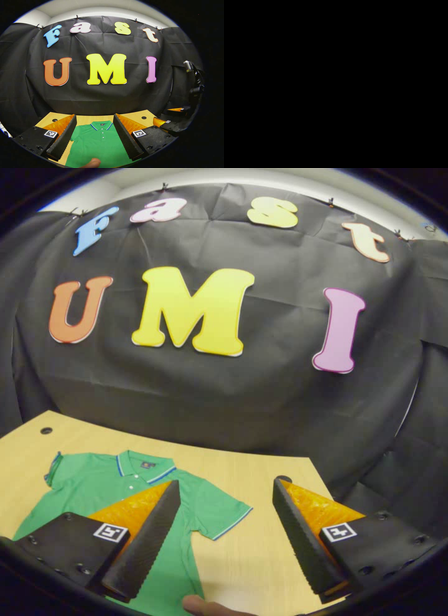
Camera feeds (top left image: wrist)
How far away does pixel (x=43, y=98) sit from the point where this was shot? ~0.487 m
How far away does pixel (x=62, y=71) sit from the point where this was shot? ~0.535 m
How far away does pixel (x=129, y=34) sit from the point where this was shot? ~0.624 m
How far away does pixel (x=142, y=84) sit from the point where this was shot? ~0.657 m
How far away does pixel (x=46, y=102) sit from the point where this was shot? ~0.499 m
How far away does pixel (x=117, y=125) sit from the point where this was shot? ~0.115 m
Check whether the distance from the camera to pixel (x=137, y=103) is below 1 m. Yes
